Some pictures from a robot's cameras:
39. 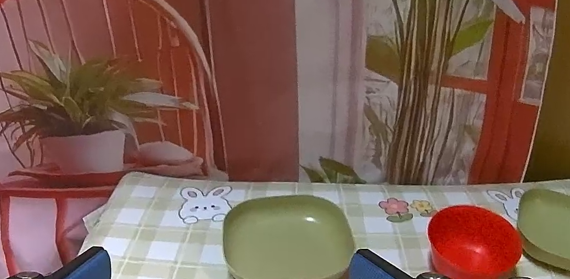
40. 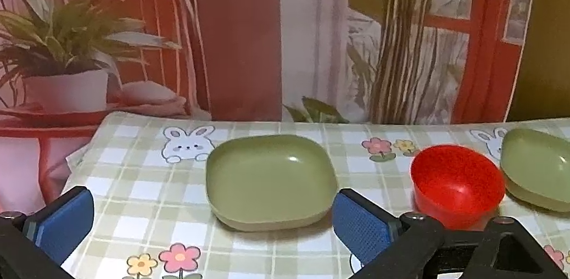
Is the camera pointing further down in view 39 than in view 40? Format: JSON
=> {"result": "no"}
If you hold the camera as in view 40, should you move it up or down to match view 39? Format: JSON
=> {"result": "up"}
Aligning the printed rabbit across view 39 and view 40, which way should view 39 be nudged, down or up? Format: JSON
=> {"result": "up"}
